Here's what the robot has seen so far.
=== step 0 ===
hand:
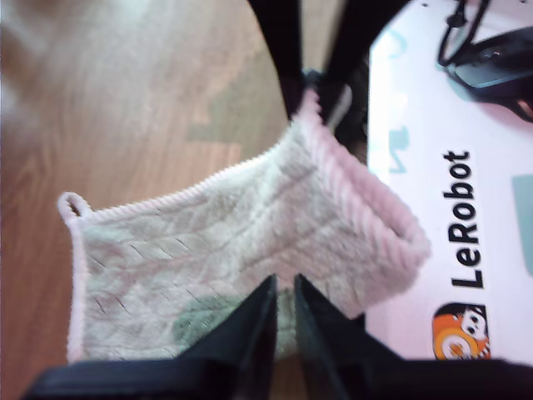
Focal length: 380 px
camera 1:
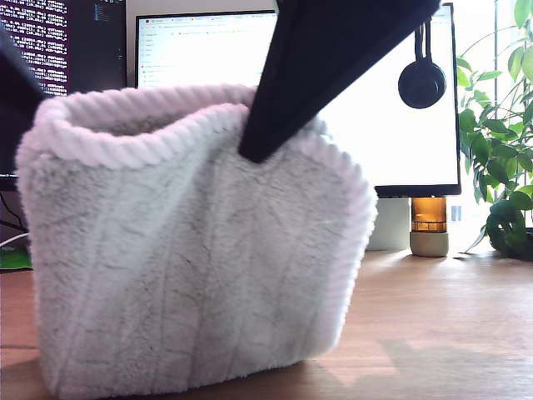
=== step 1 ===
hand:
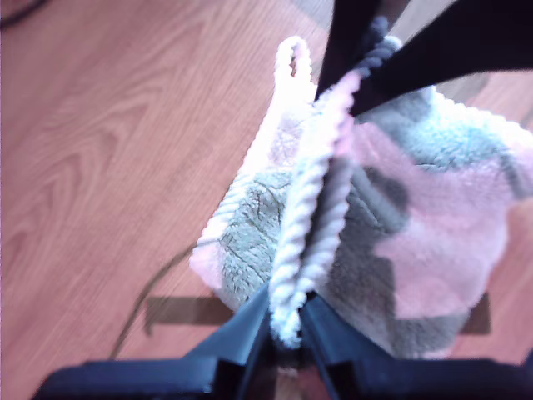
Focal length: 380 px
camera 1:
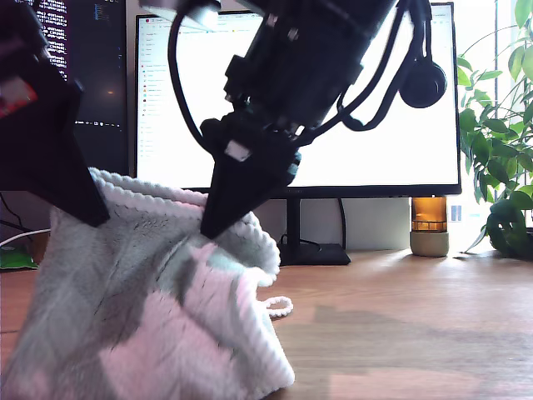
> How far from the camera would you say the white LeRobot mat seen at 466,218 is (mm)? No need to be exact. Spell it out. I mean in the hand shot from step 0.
two hundred eighty-seven millimetres
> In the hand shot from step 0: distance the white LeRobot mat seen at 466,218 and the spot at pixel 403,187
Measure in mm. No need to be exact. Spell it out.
fifty-one millimetres
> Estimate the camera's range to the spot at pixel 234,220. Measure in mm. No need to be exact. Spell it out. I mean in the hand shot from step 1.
two hundred nine millimetres
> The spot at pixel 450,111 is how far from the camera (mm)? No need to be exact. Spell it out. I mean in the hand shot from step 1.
one hundred seventy-two millimetres
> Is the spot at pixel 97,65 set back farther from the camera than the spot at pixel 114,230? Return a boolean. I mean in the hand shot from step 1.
true
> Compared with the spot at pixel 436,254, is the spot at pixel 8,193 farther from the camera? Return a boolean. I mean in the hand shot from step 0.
true
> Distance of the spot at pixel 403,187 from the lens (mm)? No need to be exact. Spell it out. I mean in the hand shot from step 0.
three hundred six millimetres
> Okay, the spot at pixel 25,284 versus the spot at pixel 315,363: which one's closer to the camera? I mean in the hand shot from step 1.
the spot at pixel 315,363
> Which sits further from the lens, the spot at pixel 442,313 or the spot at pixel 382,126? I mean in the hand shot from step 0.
the spot at pixel 382,126
